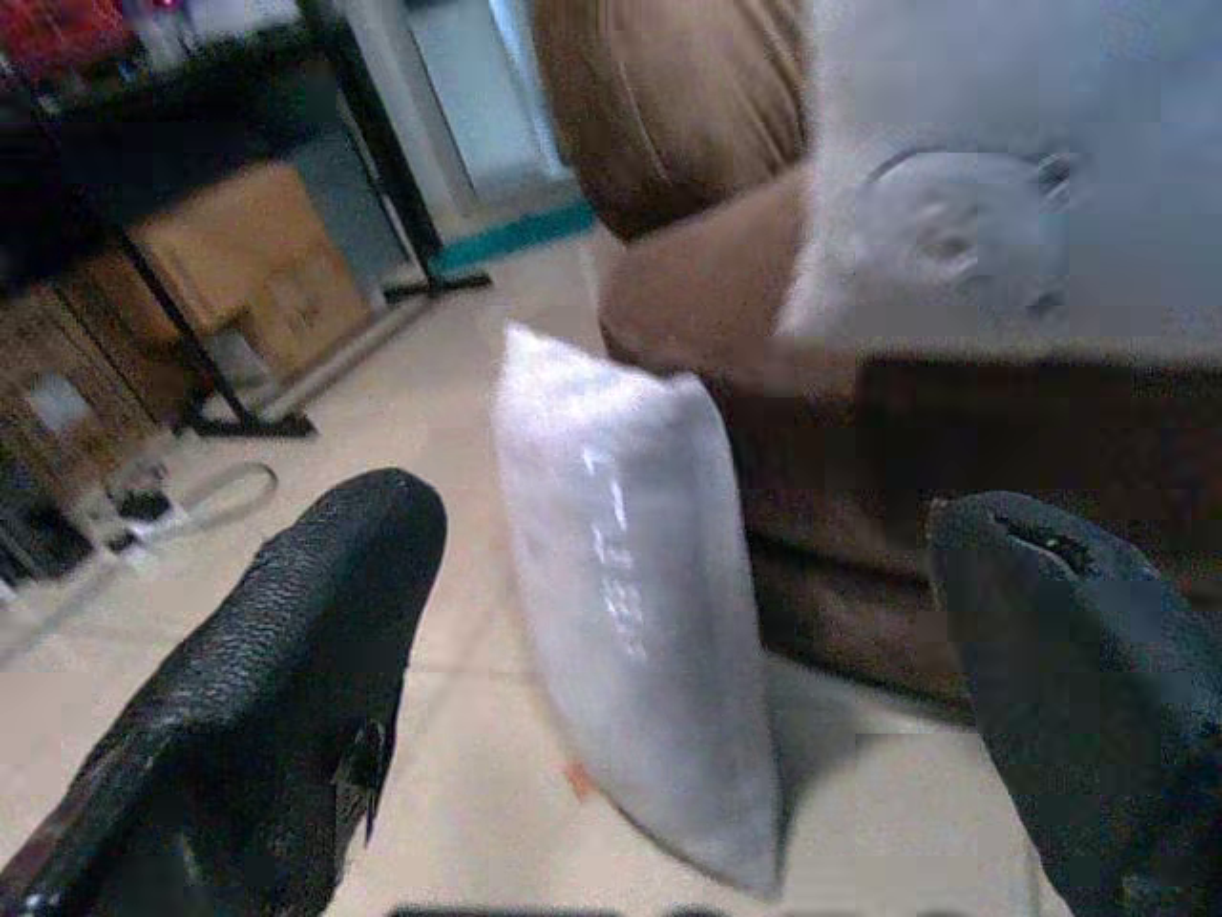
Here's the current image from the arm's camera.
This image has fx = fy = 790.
At its longest, the white pillow measures roughly 39 cm.
The white pillow sits 50 cm from the camera.
